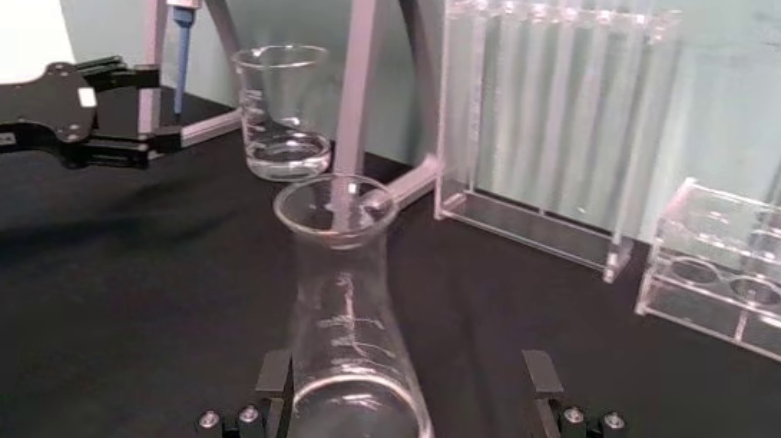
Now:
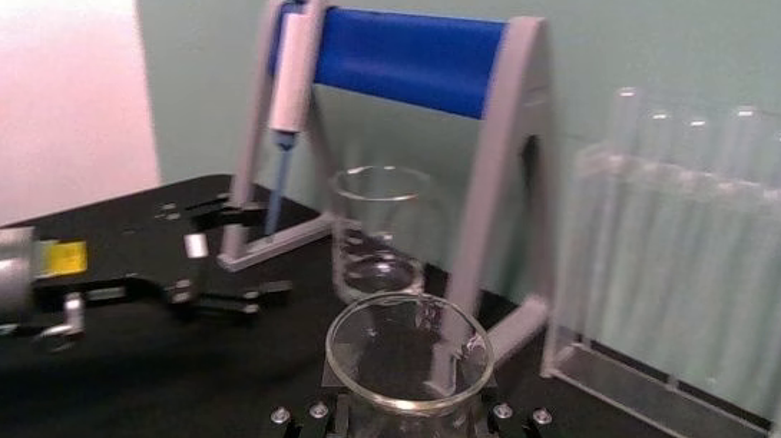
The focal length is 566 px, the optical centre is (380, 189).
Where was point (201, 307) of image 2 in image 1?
[92, 147]
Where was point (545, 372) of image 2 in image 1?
[437, 213]
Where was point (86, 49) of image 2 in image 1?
out of view
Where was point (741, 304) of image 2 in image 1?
[598, 132]
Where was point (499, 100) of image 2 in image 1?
out of view
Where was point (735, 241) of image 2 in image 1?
[590, 73]
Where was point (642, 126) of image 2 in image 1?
out of view
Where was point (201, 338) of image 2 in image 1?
[115, 209]
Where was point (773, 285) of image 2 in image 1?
[622, 110]
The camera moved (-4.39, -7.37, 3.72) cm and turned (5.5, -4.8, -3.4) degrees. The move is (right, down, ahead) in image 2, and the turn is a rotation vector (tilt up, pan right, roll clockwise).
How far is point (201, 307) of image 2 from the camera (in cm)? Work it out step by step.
Match in image 1: (92, 147)
Lens distortion: small
With the camera's turn undone = (92, 147) rotated by (-5.5, 4.8, 3.4) degrees = (152, 187)
Disparity in y = 187 - 307 = -120 px
Pixels from centre = 187 - 189 = -2 px
Depth = (focal length * move down - pixels from centre * move ahead) / disparity = (566 * (-7.37) - (-2) * 3.72) / (-120) = (-4171.42 - (-7.44)) / (-120) = -4163.98 / (-120) = 34.7 cm
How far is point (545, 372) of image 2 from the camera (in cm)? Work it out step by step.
Match in image 1: (437, 213)
Lens distortion: small
With the camera's turn undone = (437, 213) rotated by (-5.5, 4.8, 3.4) degrees = (483, 273)
Disparity in y = 273 - 372 = -99 px
Pixels from centre = 273 - 189 = 84 px
Depth = (focal length * move down - pixels from centre * move ahead) / disparity = (566 * (-7.37) - 84 * 3.72) / (-99) = (-4171.42 - 312.48) / (-99) = -4483.9 / (-99) = 45.3 cm
